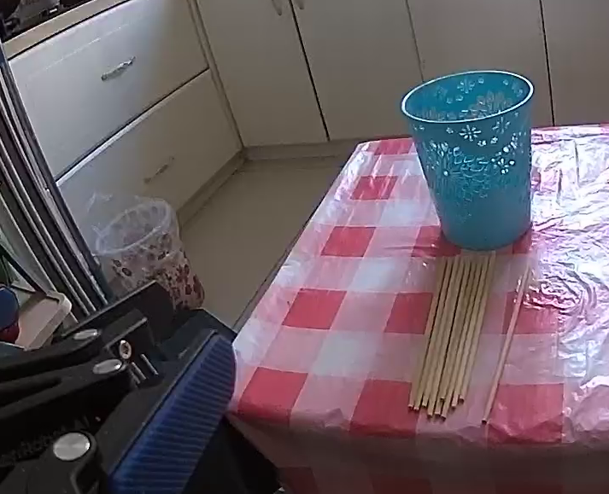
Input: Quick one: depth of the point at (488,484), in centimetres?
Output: 38.2
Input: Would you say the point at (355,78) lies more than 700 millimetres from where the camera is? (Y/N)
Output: Y
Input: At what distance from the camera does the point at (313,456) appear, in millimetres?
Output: 445
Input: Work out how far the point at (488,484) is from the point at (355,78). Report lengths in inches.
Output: 54.7
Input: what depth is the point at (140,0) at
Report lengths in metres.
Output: 1.460
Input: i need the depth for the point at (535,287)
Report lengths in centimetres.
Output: 46.3
